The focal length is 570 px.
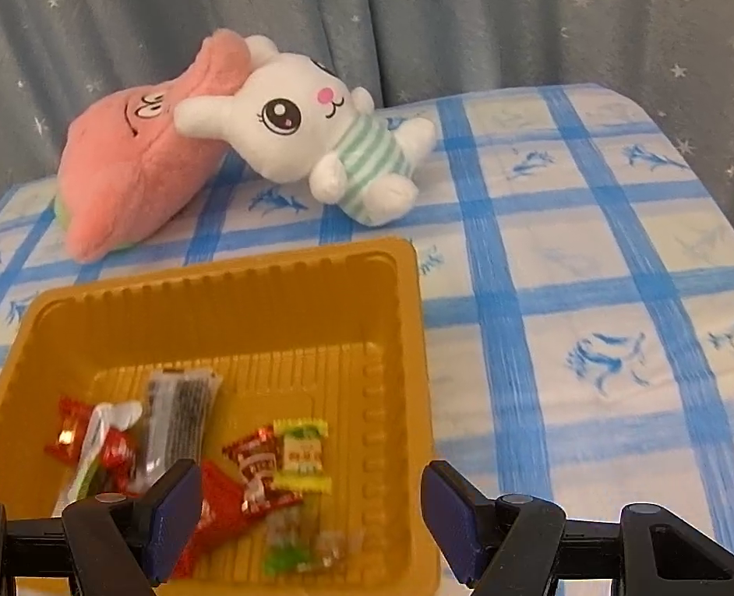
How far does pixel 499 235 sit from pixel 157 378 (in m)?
0.267

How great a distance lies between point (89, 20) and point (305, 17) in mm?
273

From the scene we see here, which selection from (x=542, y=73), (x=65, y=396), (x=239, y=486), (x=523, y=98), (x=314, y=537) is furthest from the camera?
(x=542, y=73)

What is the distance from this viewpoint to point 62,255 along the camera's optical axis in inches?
20.90

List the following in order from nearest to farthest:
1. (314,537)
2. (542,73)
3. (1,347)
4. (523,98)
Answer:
(314,537), (1,347), (523,98), (542,73)

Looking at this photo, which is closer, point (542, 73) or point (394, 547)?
point (394, 547)

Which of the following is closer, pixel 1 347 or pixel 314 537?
pixel 314 537

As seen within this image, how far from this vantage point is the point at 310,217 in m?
0.493

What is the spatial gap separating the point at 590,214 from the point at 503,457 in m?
0.225

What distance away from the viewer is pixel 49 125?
664 millimetres

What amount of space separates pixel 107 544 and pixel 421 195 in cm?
44.4

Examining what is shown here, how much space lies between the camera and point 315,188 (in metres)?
0.422

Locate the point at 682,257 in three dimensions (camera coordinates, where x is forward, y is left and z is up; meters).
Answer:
(0.386, -0.233, 0.032)

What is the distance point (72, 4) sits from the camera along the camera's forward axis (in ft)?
1.856

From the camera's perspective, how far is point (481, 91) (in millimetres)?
615

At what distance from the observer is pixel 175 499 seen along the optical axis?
0.101 m

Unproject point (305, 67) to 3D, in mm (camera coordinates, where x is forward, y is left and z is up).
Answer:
(421, 44, 177)

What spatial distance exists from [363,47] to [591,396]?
0.462m

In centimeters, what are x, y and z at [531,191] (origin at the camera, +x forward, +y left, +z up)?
(47.1, -13.9, 9.0)

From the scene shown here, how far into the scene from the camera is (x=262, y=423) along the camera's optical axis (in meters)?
0.346

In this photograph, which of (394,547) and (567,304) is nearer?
(394,547)

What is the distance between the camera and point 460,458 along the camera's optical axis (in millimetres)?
312

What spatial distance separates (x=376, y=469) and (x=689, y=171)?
1.249 ft
